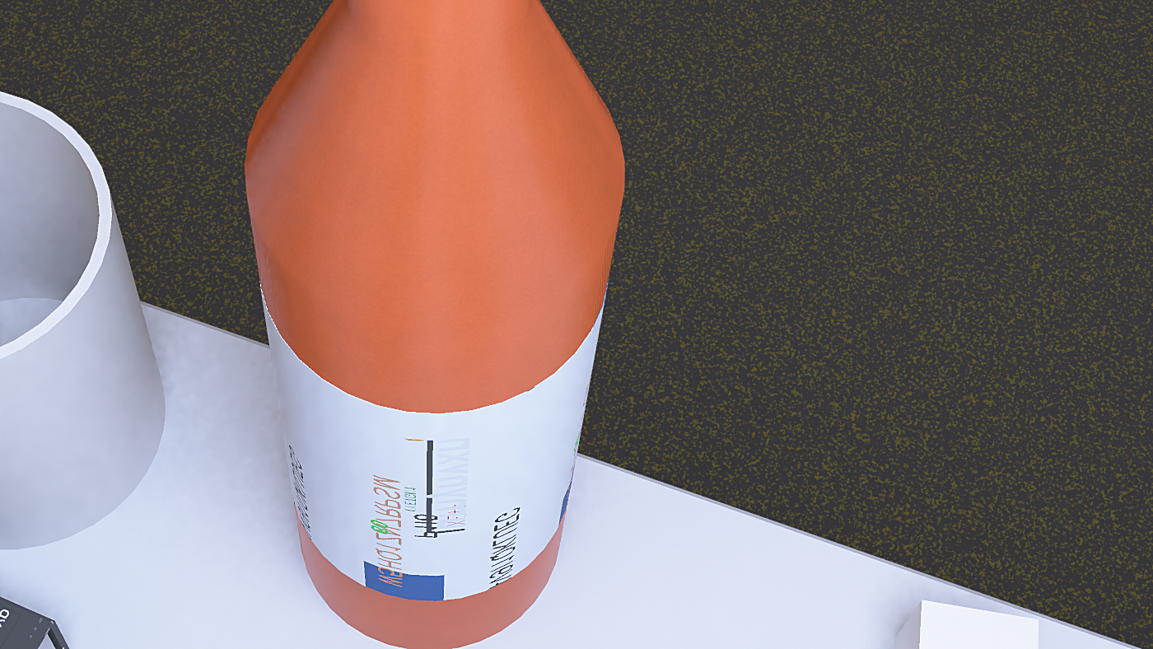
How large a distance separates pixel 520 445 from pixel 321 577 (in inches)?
4.59

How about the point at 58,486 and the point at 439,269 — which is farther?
the point at 58,486

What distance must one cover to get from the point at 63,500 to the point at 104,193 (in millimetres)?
97

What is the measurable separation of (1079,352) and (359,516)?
1.14m

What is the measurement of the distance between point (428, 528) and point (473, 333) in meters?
0.10

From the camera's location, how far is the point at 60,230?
500mm

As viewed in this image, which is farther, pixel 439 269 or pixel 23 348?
pixel 23 348

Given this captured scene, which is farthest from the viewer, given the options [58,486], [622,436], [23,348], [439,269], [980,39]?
[980,39]

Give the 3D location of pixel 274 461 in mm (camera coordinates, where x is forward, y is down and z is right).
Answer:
(523, 40, -89)

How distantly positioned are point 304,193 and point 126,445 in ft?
0.62

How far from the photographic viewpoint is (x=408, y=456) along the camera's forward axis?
386 mm

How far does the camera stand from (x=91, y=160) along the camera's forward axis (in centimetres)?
44.4

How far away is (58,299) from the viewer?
0.54 meters

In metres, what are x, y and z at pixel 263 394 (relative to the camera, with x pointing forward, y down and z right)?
(0.533, 0.021, -0.094)

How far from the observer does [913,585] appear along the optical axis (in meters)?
0.52

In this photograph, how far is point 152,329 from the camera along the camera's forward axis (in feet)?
1.77

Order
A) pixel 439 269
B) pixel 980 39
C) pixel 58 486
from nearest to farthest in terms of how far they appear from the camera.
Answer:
pixel 439 269 → pixel 58 486 → pixel 980 39

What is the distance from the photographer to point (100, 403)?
0.46 metres

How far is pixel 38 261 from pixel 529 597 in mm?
175

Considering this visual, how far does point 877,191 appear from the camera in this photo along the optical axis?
152.2 centimetres

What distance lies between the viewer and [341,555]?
1.491 feet

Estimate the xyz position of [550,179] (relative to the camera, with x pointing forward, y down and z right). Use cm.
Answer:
(32.8, -2.7, -0.5)
